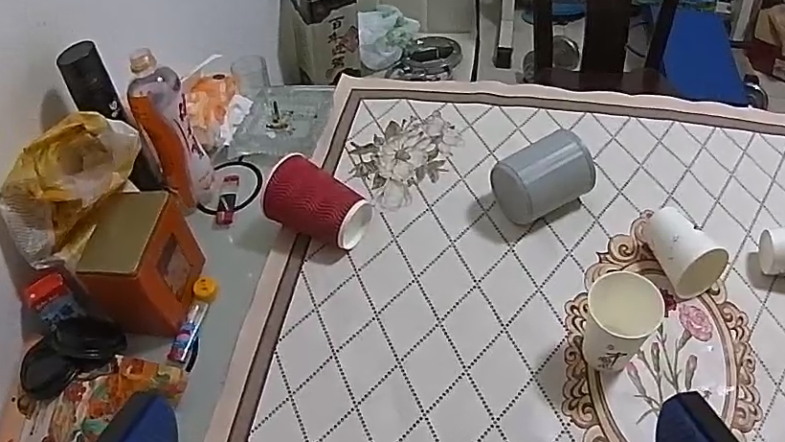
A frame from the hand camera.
- If you average the pixel positions of the grey cup at (549, 173) and the white paper cup at (687, 254), is the result to the left or right of the grey cup at (549, 173)?
- right
- If this photo were rotated 90 degrees counterclockwise, would the white paper cup at (687, 254) be below or above the red ribbed cup at (304, 198)?
- above
- Starting above the grey cup at (549, 173), does the gripper need to move right in the image to reach the red ribbed cup at (304, 198)?
- no
